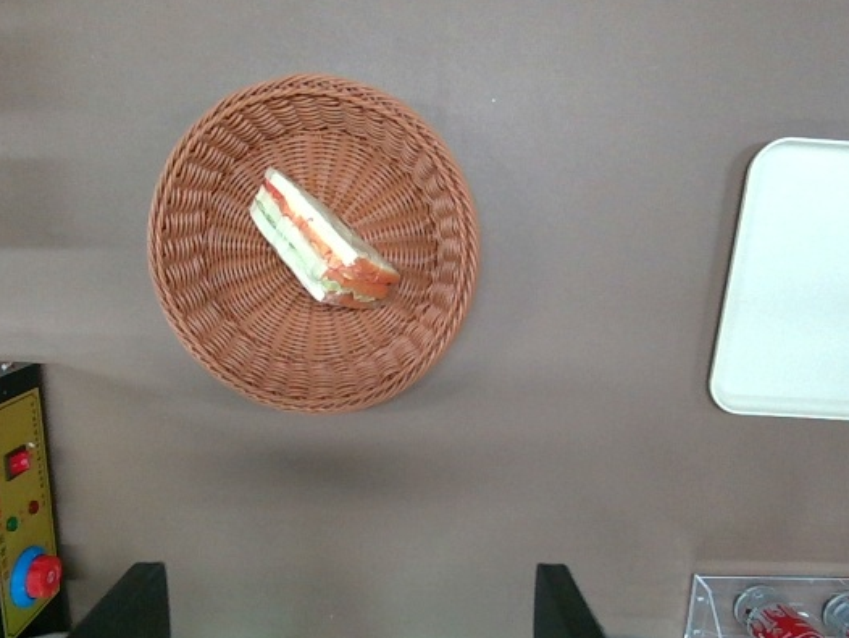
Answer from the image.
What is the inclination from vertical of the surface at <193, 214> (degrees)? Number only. 36
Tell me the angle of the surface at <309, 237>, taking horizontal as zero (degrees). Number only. 42
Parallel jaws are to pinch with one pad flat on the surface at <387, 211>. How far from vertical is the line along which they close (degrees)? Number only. 1
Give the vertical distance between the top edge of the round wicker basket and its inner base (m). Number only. 0.045
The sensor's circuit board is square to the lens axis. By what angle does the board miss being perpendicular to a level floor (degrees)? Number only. 81
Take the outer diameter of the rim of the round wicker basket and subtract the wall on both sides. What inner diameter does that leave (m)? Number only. 0.277
